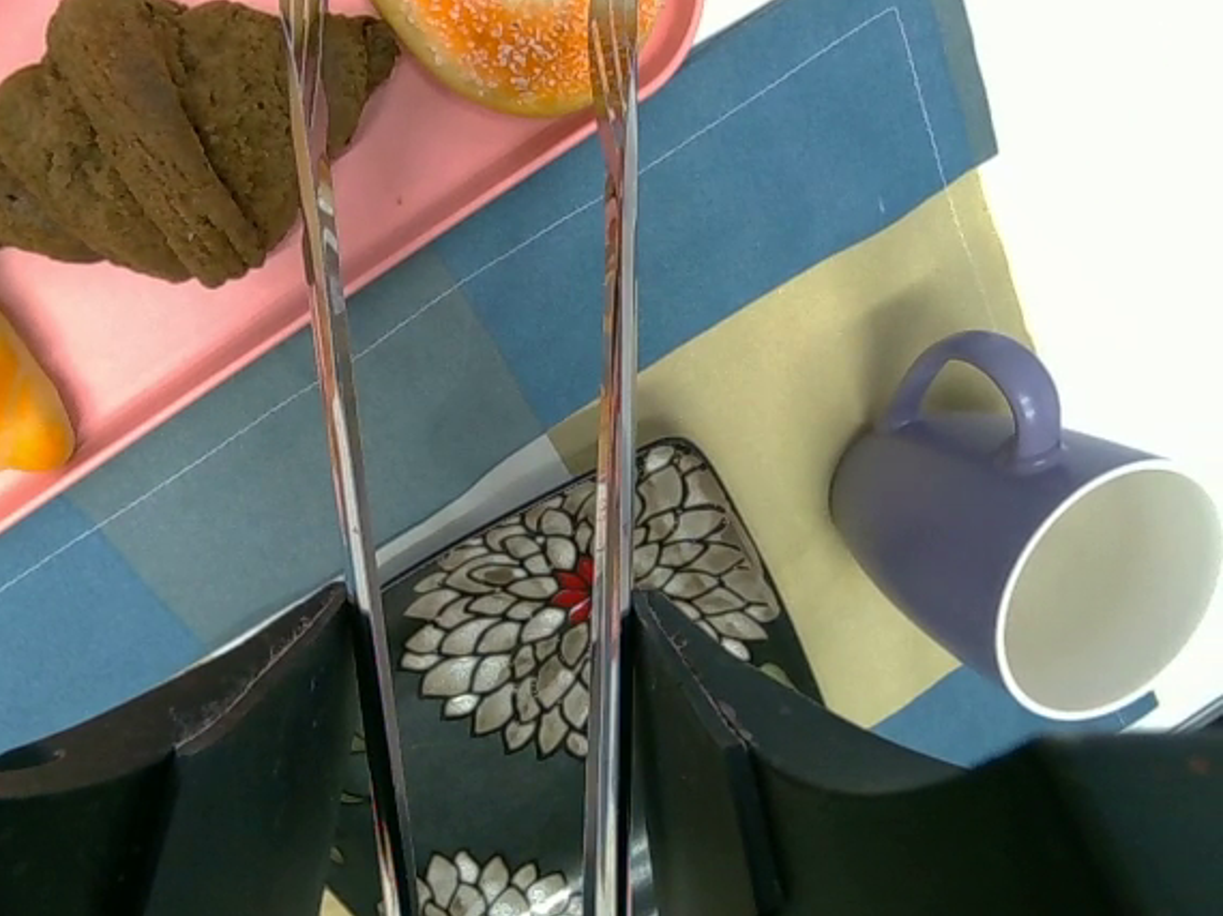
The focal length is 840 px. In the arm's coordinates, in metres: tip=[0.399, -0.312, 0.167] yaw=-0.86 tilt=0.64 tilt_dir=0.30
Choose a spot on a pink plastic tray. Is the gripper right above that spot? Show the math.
Pink plastic tray: pixel (194, 350)
Spot straight below the gripper: (395, 437)
Offset right in the image ≈ -0.058 m
Offset up in the image ≈ 0.030 m
Image right, in the arm's axes = (cos(yaw), sin(yaw)) = (cos(-0.86), sin(-0.86)) = (0.652, -0.758)
Image up, in the arm's axes = (-sin(yaw), cos(yaw)) = (0.758, 0.652)
Move = offset right × image right + offset up × image up = -0.058 × (0.652, -0.758) + 0.030 × (0.758, 0.652) = (-0.015, 0.064) m
New position = tip + move = (0.399, -0.312) + (-0.015, 0.064) = (0.384, -0.248) m
Distance to move = √((-0.015)² + 0.064²) = 0.066 m
Lined up (within 0.02 m)? 0.066 ≥ 0.02, so no
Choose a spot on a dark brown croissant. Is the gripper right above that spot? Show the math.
Dark brown croissant: pixel (151, 116)
Spot straight below the gripper: (395, 437)
Offset right in the image ≈ -0.058 m
Offset up in the image ≈ 0.089 m
Image right, in the arm's axes = (cos(yaw), sin(yaw)) = (cos(-0.86), sin(-0.86)) = (0.652, -0.758)
Image up, in the arm's axes = (-sin(yaw), cos(yaw)) = (0.758, 0.652)
Move = offset right × image right + offset up × image up = -0.058 × (0.652, -0.758) + 0.089 × (0.758, 0.652) = (0.030, 0.102) m
New position = tip + move = (0.399, -0.312) + (0.030, 0.102) = (0.429, -0.210) m
Distance to move = √(0.030² + 0.102²) = 0.106 m
Lined up (within 0.02 m)? 0.106 ≥ 0.02, so no
